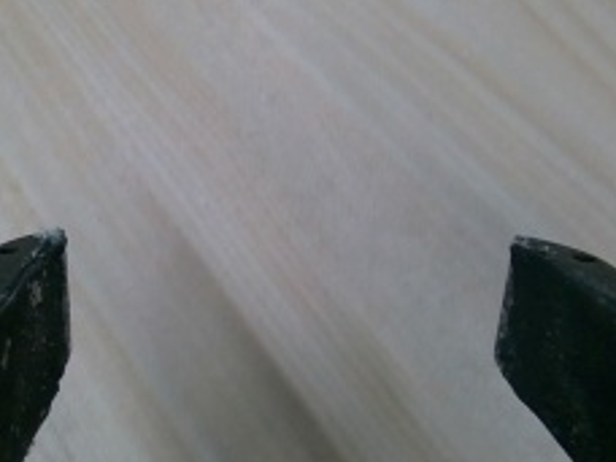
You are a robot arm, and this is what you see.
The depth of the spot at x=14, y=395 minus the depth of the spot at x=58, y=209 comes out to -7.5 centimetres.
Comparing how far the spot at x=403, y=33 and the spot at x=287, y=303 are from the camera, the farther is the spot at x=403, y=33.
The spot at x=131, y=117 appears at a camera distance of 15.7 centimetres.
